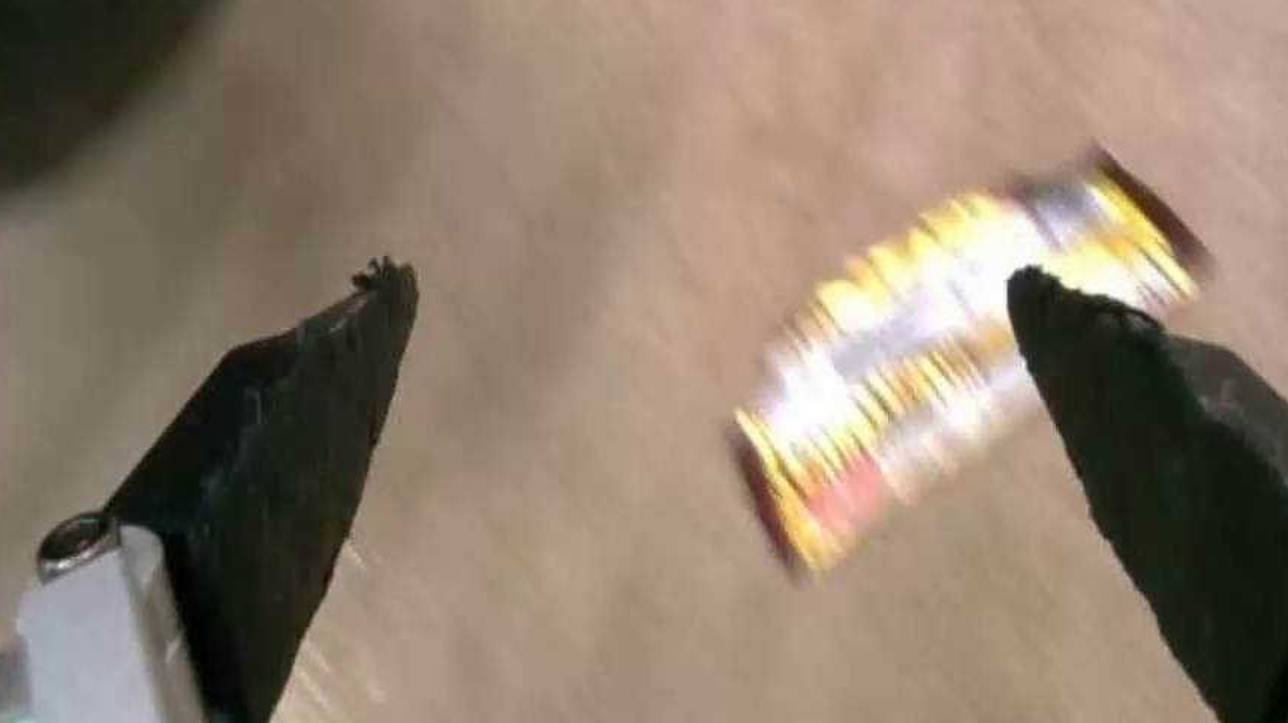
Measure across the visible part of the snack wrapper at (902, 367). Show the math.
True span ≈ 20.2 cm
Edge pixels: (751, 480), (1146, 187)
Span in the image = √((1146 − 751)² + (480 − 187)²) = 492 px
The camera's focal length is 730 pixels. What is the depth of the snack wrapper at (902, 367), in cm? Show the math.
Distance from the camera = focal length × true span / span in the image = 730 × 20.2 / 492 = 30.0 cm
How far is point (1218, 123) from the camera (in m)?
0.34
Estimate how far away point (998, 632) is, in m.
0.27
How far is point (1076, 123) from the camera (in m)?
0.35
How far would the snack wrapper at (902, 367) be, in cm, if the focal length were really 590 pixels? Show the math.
Distance from the camera = focal length × true span / span in the image = 590 × 20.2 / 492 = 24.2 cm
